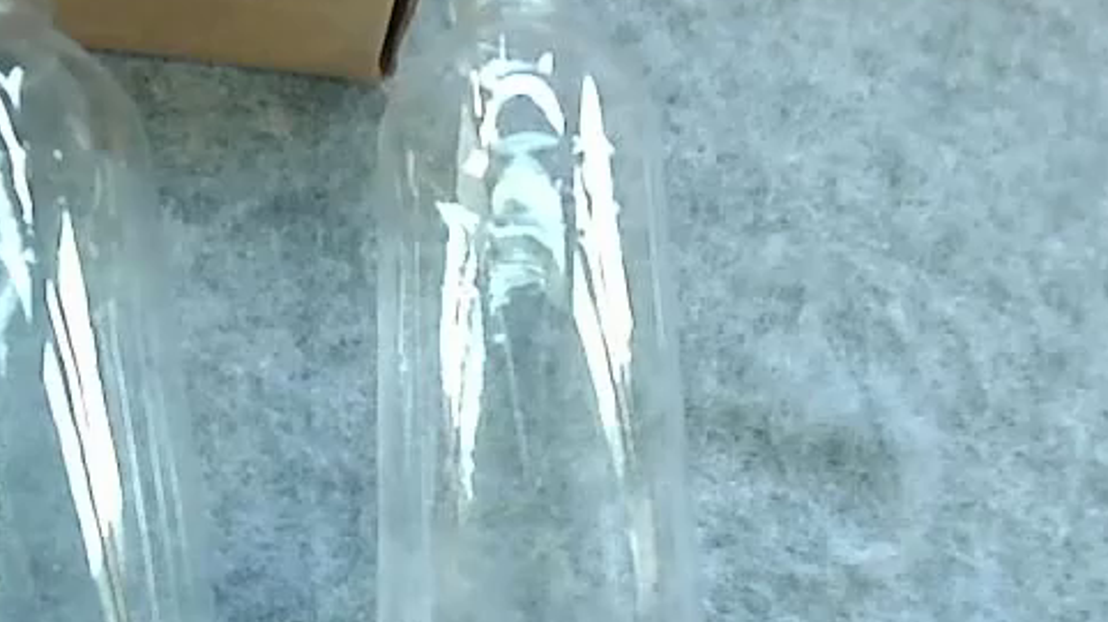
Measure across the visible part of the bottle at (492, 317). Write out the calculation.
Real size ≈ 5.0 cm
Opposite edges: (378, 325), (672, 305)
Size in the image = √((672 − 378)² + (325 − 305)²) = 295 px
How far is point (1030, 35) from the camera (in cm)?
20.6
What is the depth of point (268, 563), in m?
0.150
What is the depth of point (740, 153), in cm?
18.5
